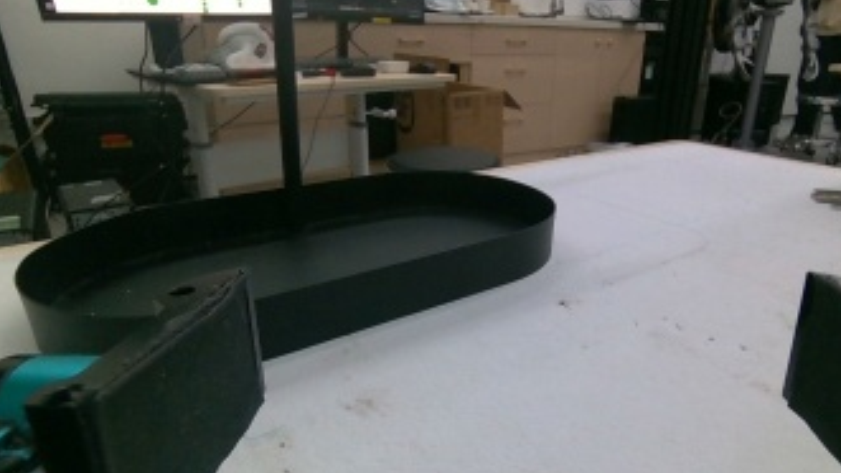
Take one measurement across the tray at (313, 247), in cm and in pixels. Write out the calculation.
Real span ≈ 26.0 cm
Edges: (27, 309), (553, 233)
Span in the image = √((553 − 27)² + (309 − 233)²) = 531 px
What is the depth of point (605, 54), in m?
3.325
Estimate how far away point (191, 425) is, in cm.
7.3
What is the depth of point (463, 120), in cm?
236.6
